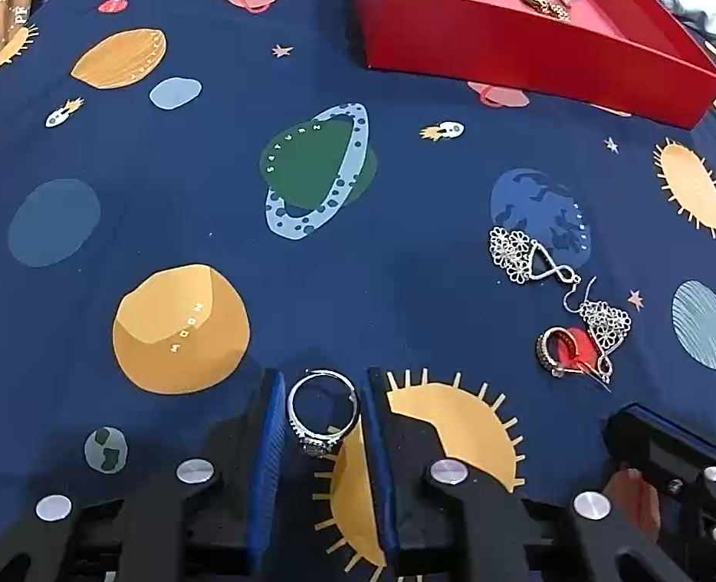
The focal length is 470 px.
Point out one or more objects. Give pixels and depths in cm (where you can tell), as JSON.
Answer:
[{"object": "red tray", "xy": [520, 30], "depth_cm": 20.0}, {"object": "silver ring", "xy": [323, 413]}, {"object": "planet-print sheet", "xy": [168, 191], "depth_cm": 17.0}]

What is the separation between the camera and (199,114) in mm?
191

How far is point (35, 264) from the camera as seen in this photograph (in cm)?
14.5

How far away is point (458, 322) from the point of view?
0.546 ft

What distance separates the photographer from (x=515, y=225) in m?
0.192

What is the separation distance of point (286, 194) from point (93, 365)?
9.6 centimetres

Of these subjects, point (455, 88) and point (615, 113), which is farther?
point (615, 113)

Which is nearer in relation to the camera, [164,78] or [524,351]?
[524,351]

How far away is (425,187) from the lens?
0.192 m

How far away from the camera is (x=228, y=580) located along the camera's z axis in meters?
0.114

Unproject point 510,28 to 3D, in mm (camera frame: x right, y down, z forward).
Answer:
(78, -127, 199)

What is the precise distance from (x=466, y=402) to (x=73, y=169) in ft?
0.588

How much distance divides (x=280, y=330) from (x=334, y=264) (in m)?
0.032

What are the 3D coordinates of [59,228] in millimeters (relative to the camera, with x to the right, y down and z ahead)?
(-114, -22, 154)

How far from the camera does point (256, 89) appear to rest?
0.204 m

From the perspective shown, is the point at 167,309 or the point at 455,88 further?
the point at 455,88

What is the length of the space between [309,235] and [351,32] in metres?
0.142

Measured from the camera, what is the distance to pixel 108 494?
117 millimetres
